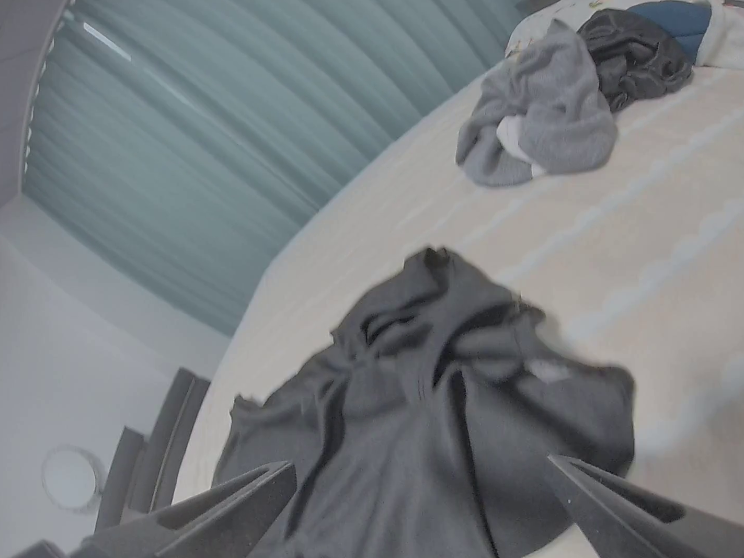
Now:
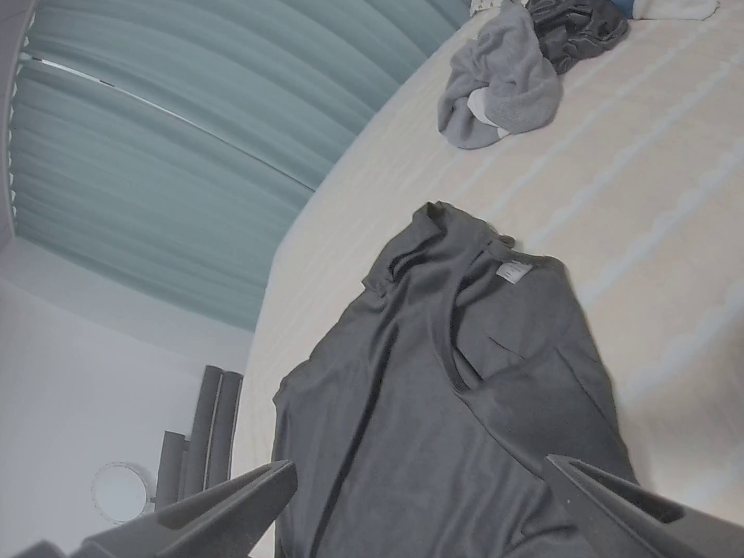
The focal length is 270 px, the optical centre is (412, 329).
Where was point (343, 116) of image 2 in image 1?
[359, 139]
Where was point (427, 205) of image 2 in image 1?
[427, 251]
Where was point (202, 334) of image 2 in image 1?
[181, 335]
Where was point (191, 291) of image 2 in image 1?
[178, 288]
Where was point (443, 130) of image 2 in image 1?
[461, 162]
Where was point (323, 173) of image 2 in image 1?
[330, 193]
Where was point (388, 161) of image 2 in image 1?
[394, 190]
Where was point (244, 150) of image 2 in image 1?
[256, 156]
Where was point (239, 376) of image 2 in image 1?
[207, 388]
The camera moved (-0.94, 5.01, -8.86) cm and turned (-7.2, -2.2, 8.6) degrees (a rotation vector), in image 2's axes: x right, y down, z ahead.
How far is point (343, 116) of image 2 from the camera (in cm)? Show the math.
Same point in image 1: (359, 139)
Lens distortion: too large to triangulate
Depth by eye: about 119.3 cm
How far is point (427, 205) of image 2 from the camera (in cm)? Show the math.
Same point in image 1: (427, 251)
Lens distortion: small
Without the rotation = (427, 251) rotated by (7.2, 2.2, -8.6) degrees = (423, 210)
Disparity in y = 210 - 205 = 5 px, too small to triangulate
Depth by eye: about 32.6 cm
